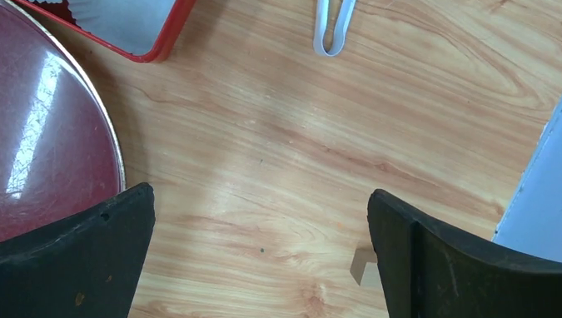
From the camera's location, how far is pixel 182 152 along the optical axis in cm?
28.7

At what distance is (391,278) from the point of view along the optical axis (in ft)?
0.390

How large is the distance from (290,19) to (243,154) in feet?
0.375

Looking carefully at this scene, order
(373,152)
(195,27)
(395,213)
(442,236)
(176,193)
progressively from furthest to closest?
1. (373,152)
2. (176,193)
3. (195,27)
4. (395,213)
5. (442,236)

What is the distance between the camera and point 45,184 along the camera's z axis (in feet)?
0.882

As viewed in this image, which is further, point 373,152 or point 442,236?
point 373,152

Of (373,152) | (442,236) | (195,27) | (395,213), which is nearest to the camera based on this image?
(442,236)

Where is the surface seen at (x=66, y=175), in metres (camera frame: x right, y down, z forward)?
(-0.165, 0.013, 0.270)

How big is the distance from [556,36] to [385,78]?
170 mm

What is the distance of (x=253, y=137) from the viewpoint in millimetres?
295

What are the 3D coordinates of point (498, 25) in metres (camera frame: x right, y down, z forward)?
(0.191, -0.118, 0.312)

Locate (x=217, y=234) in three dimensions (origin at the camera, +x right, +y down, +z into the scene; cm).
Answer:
(-5.5, 6.5, 30.9)

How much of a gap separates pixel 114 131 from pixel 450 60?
0.281 metres

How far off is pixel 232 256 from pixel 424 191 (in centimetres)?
18.7

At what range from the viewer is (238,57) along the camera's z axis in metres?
0.277

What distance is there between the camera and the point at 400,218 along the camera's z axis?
0.354 ft

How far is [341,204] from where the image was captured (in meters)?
0.325

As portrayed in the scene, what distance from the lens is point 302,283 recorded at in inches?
13.27

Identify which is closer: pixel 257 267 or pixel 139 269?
pixel 139 269

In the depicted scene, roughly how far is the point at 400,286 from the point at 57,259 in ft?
0.310

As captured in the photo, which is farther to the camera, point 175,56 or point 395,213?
point 175,56

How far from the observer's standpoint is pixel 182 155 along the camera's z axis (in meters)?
0.287

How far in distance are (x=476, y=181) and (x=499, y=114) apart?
0.219 feet
